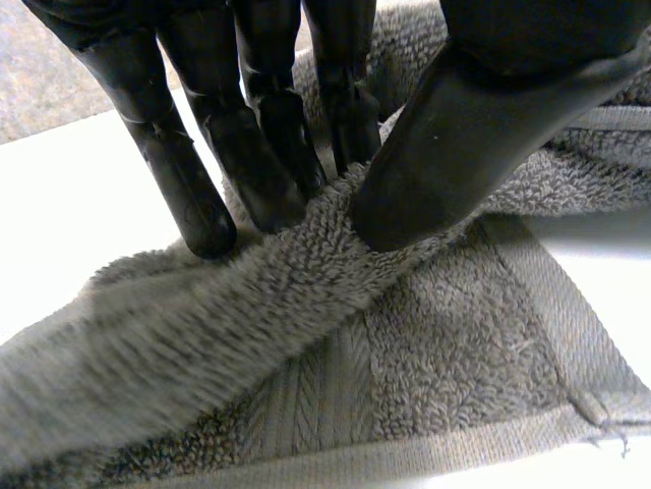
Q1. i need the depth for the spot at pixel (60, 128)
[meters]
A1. I'd say 0.503 meters.

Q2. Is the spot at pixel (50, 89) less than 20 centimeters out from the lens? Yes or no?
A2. No.

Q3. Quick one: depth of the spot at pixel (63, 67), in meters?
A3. 0.517 meters or so.

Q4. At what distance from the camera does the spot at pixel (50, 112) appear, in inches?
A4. It's about 20.9 inches away.

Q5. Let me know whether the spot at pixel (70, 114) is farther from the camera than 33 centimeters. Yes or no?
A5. Yes.

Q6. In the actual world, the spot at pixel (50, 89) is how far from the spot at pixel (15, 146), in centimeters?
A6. Approximately 9.8 centimeters.

